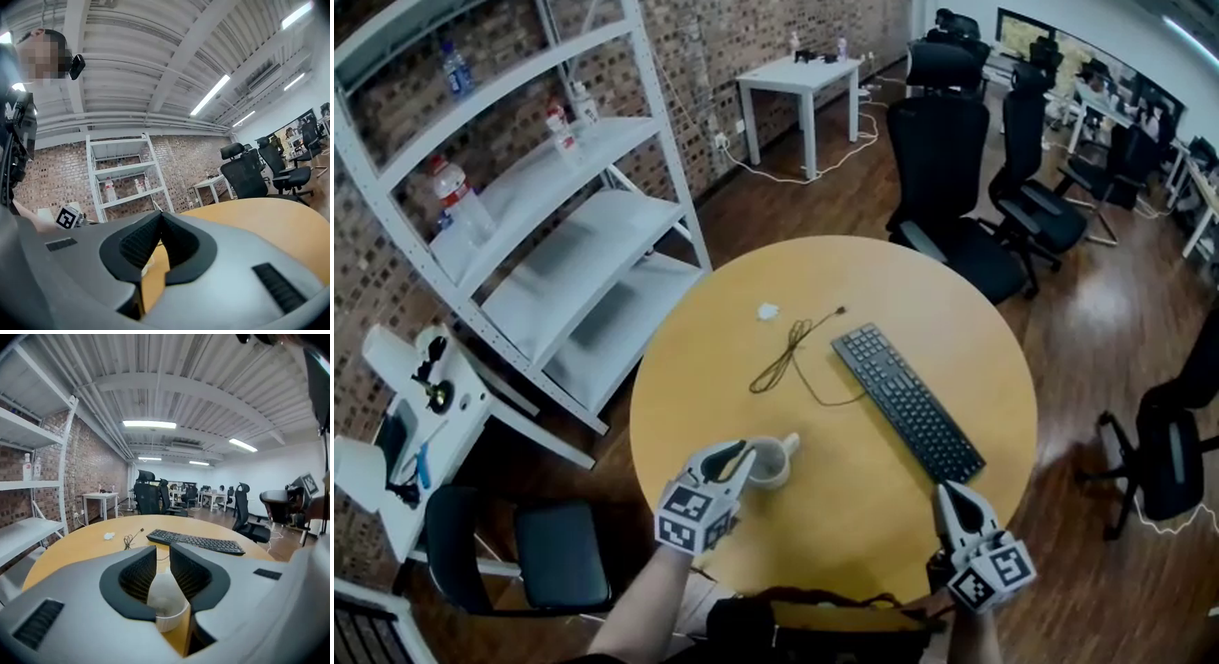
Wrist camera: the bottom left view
Input: depth from camera for pixel x=204, y=480
(A) 481 cm (B) 254 cm (C) 134 cm
Output: A
Input: Can you estimate how far pixel x=227, y=551 is from pixel x=243, y=488?
(A) 244 cm (B) 70 cm (C) 458 cm (D) 130 cm
Output: D
Input: So which is further, pixel x=227, y=551 or pixel x=181, y=445?
(A) pixel x=227, y=551 (B) pixel x=181, y=445
Output: B
Input: Which is further off, pixel x=233, y=454 or pixel x=87, y=432?
(A) pixel x=233, y=454 (B) pixel x=87, y=432
Output: A
